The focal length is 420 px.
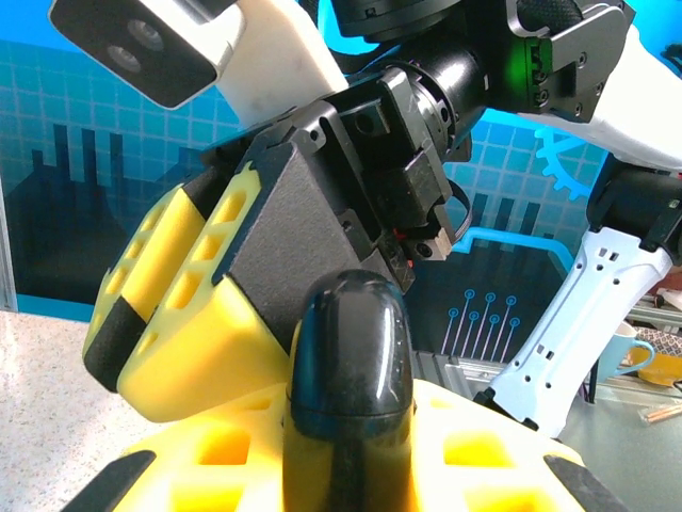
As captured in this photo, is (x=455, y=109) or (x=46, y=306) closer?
(x=455, y=109)

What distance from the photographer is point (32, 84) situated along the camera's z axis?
612 millimetres

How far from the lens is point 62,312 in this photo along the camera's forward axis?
0.719 metres

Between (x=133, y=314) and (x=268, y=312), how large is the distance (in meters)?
0.054

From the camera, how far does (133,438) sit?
1.566 ft

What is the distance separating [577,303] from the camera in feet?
1.224

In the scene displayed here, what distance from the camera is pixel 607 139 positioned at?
27.8cm

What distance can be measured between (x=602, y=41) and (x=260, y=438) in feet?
0.718

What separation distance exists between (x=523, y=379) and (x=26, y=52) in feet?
2.553

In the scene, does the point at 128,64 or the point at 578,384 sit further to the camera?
the point at 578,384

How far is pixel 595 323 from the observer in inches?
14.39

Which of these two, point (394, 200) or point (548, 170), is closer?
point (394, 200)

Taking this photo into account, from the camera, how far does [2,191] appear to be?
67.1 centimetres

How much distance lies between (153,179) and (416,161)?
0.637 m

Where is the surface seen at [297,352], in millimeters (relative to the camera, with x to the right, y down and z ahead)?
(-7, 15, 66)

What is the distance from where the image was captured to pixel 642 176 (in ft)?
1.186

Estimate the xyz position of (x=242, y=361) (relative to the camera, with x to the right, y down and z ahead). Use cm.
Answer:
(-2.2, 2.4, 9.3)

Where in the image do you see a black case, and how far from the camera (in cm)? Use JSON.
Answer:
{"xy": [346, 352], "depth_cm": 6.1}
